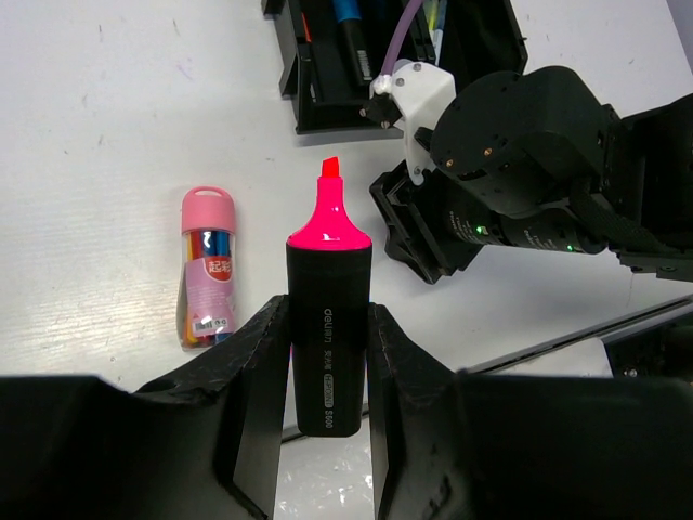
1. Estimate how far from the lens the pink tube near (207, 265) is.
Roughly 12.9 in.
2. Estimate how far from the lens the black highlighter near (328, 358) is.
Roughly 5.5 in.
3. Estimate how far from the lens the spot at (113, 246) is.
Roughly 13.5 in.
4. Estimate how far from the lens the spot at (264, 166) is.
Roughly 15.6 in.
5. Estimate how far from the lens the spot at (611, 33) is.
Roughly 23.4 in.
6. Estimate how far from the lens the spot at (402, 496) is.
Roughly 2.5 in.
